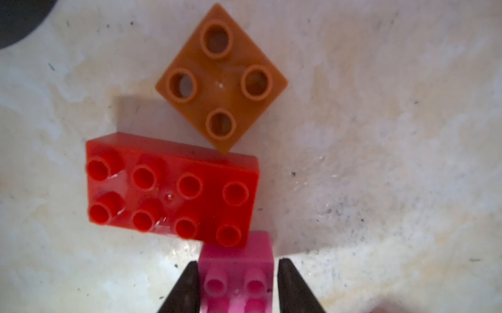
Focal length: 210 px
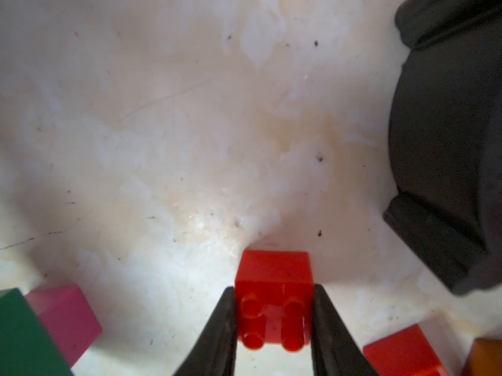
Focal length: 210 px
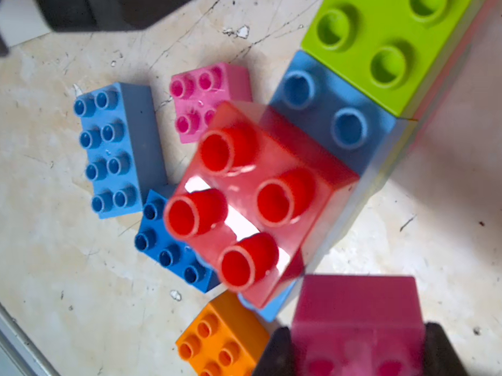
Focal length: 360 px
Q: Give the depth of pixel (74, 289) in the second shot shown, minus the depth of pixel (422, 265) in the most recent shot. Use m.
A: -0.031 m
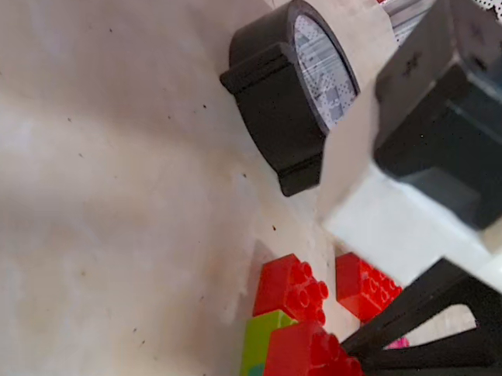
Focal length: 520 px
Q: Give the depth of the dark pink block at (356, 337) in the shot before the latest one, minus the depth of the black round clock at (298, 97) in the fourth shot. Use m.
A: -0.212 m
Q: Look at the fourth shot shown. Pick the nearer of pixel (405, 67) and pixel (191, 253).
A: Pixel (405, 67)
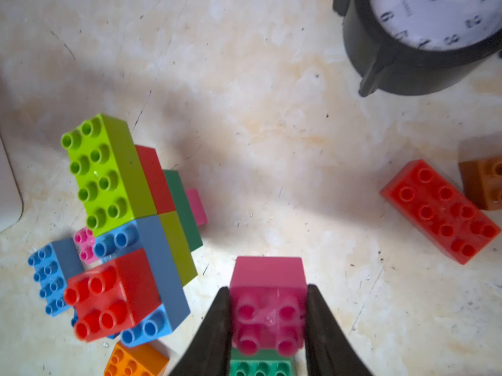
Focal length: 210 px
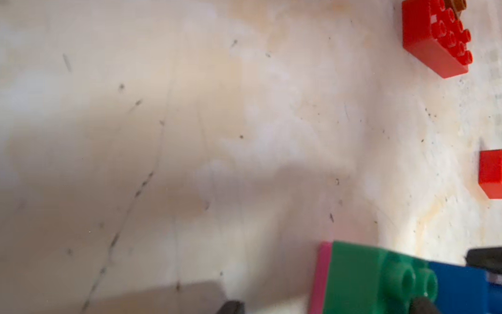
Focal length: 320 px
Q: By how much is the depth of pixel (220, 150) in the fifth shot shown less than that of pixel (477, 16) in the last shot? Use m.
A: 0.095 m
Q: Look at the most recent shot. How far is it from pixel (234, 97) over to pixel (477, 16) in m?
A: Approximately 0.327 m
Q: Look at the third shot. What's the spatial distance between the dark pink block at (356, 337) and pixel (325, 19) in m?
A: Approximately 0.075 m
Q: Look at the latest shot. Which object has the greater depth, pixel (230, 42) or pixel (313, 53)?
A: Pixel (313, 53)
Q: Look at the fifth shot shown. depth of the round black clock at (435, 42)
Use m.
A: Approximately 0.126 m
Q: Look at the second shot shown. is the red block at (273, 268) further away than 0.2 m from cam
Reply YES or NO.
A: NO
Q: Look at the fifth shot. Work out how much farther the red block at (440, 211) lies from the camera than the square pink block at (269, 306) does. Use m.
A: Approximately 0.049 m
